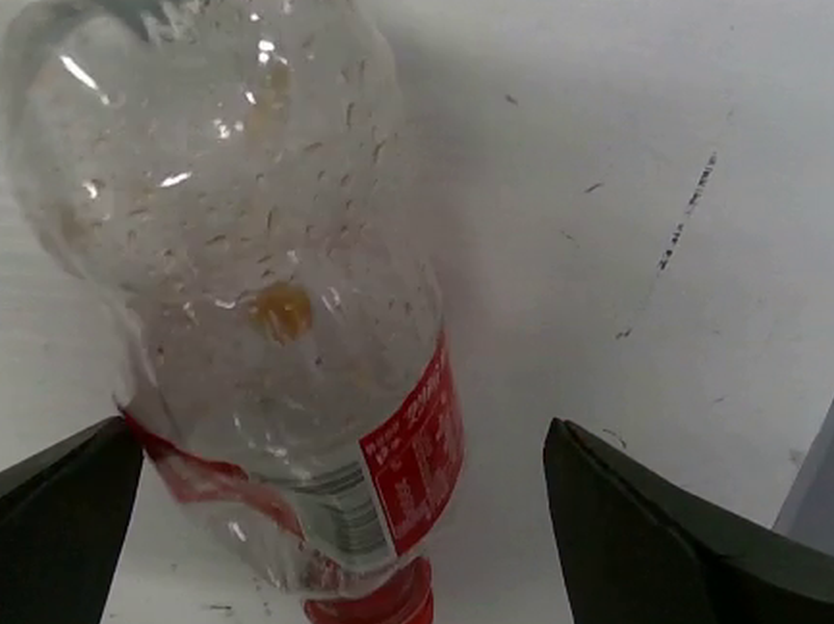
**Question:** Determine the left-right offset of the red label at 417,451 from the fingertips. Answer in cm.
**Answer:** 1.4 centimeters to the right

